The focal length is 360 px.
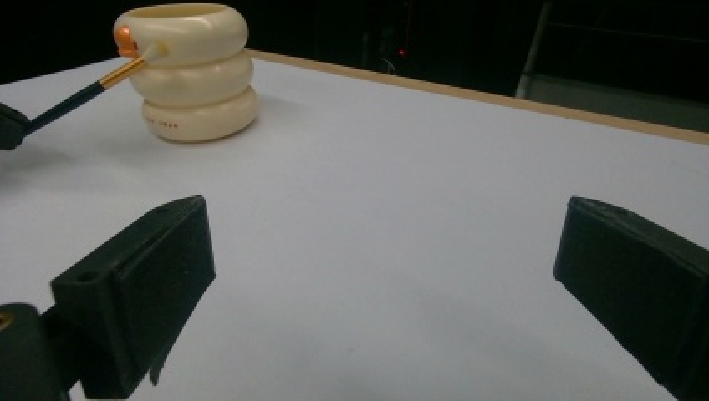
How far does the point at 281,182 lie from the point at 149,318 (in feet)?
0.670

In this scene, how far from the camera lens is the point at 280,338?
0.536 ft

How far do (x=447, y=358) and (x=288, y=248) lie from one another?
103mm

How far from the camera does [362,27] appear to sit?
1603 mm

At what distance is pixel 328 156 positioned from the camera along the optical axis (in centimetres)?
29.9

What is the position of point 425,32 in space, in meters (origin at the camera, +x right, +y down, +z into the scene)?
(0.348, -0.811, 1.750)

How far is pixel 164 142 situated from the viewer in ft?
1.035

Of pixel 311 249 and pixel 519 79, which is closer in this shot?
pixel 311 249

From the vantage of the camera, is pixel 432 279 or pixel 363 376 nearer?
pixel 363 376

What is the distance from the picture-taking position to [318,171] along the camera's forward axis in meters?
0.279

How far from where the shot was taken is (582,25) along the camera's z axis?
1.347m

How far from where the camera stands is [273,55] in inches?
24.52

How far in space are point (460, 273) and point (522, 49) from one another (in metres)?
1.559

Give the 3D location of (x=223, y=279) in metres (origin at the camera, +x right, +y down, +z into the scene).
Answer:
(-0.068, 0.042, 0.191)

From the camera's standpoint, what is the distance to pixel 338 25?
148.0 centimetres

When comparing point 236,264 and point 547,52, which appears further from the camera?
point 547,52

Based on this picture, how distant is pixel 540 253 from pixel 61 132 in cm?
40.5
